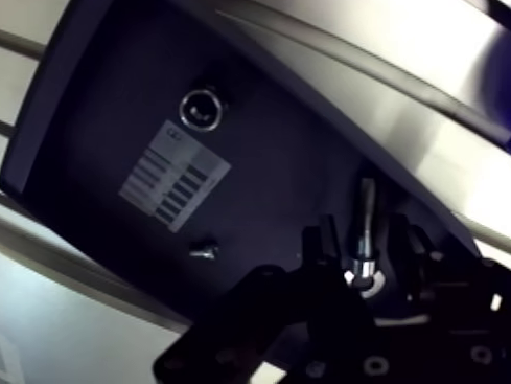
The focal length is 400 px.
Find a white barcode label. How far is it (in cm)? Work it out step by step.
Location: (180, 170)
Edges: (142, 156), (203, 200)
Size in the image = sqrt((203 - 142)^2 + (200 - 156)^2) = 75 px
Physical size ≈ 3.6 cm
Depth = focal length * physical size / size in the image = 400 * 3.6 / 75 = 19.2 cm
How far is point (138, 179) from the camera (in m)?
0.183
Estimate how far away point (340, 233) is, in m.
0.196
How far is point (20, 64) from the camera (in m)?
0.160
